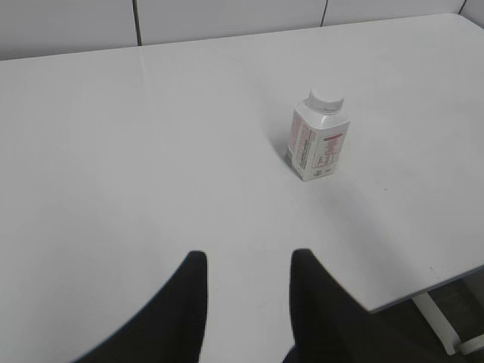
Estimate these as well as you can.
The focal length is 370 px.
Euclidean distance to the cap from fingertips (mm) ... 295
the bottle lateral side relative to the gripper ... right
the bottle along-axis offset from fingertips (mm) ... 293
